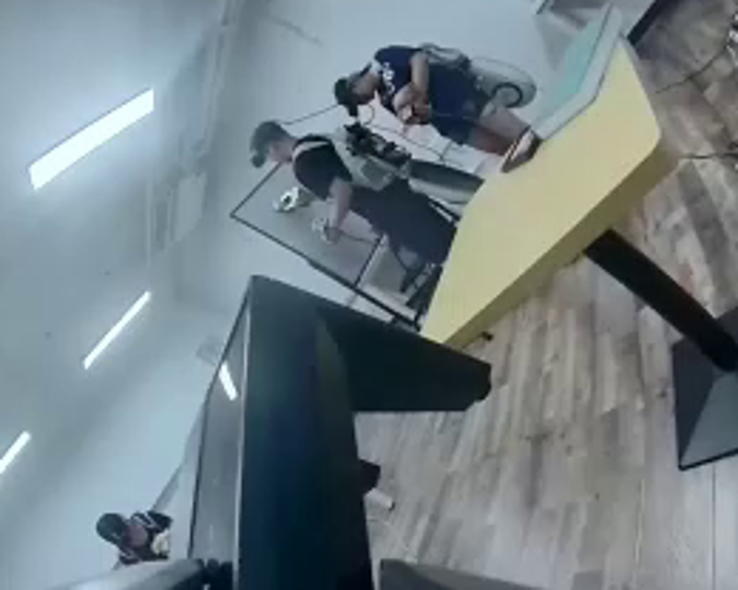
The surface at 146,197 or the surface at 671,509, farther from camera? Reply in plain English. The surface at 146,197.
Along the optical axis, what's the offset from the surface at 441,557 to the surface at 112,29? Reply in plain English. Depth difference is 1.22 m.
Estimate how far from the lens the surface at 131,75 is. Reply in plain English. Its depth is about 3.24 m.
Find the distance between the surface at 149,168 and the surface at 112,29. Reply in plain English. Best guess: 1.32 m.
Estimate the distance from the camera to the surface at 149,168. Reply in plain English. 3.74 m from the camera.
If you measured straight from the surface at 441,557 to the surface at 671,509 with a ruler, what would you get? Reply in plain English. About 1.00 m.
